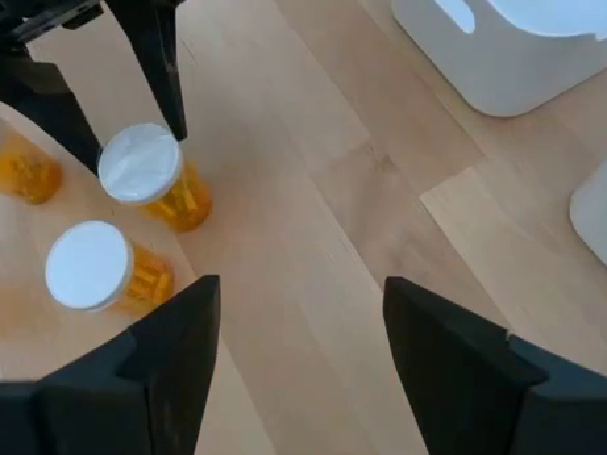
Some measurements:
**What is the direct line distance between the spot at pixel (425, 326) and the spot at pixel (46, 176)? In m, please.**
0.298

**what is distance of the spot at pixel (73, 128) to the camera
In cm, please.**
21.7

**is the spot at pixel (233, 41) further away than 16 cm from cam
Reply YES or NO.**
YES.

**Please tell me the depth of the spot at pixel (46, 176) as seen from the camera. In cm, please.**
29.1

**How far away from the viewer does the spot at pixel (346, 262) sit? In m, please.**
0.259

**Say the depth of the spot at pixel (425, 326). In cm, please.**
8.5

